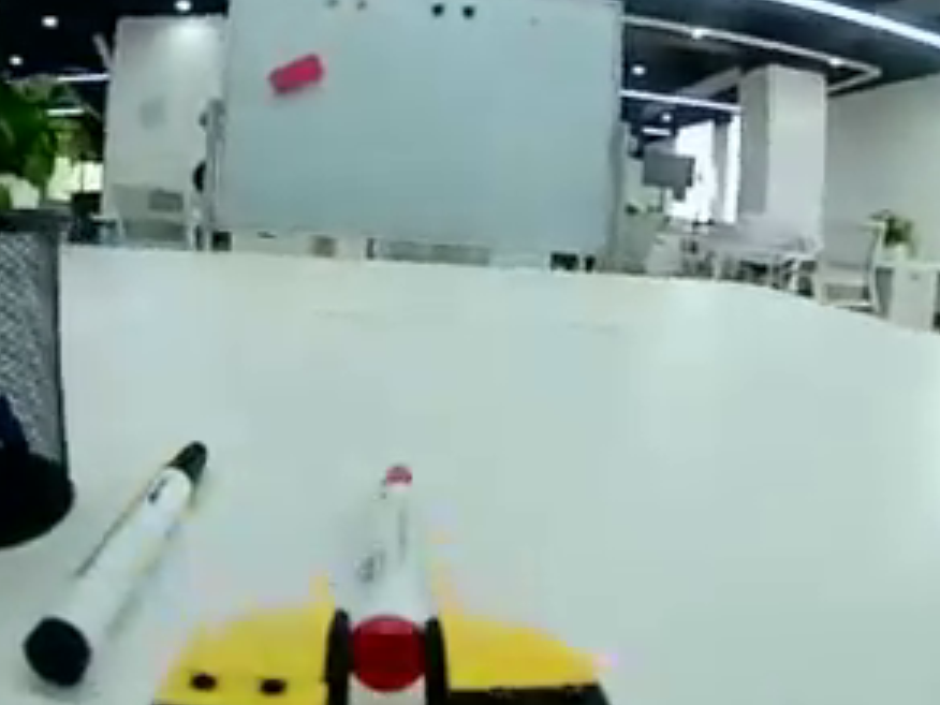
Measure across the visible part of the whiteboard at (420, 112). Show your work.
Real span ≈ 87.6 cm
Edge pixels: (225, 98), (616, 127)
Apparent span = √((616 - 225)² + (127 - 98)²) = 392 px
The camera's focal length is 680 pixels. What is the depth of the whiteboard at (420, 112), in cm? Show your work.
Depth = focal length · real span / apparent span = 680 · 87.6 / 392 = 152.0 cm
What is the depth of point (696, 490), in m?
0.238
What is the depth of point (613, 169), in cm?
144.2
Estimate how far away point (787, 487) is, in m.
0.236
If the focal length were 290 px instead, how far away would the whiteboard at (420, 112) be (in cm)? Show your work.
Depth = focal length · real span / apparent span = 290 · 87.6 / 392 = 64.8 cm
